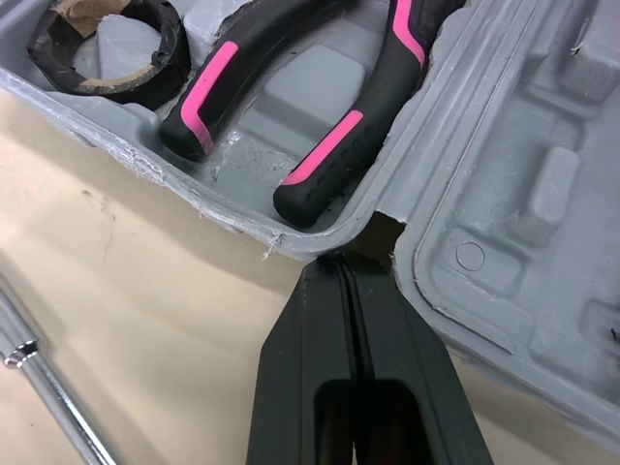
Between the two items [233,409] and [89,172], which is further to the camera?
[89,172]

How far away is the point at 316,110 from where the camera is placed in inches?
4.41

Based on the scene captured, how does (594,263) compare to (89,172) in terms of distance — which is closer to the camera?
(594,263)

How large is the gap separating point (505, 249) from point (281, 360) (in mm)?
68

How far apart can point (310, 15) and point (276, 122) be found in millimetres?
36

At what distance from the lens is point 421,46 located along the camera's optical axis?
108mm

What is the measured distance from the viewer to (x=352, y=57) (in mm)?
120

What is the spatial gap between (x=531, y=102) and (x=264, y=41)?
82 mm

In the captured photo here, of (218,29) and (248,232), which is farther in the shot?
(218,29)

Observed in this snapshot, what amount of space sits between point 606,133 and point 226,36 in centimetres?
11.5

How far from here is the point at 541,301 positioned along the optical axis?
0.092 meters

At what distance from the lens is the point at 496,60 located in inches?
4.15

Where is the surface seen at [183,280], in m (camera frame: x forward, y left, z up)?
(0.109, 0.034, -0.013)

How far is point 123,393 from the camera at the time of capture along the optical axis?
0.098 metres

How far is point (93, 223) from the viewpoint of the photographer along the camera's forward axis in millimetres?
116

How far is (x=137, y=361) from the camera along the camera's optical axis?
0.333ft

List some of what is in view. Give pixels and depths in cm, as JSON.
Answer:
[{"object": "chrome shaft", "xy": [38, 379], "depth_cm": 10.0}]

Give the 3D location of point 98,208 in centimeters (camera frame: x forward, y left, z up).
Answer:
(11.8, 6.4, 0.8)
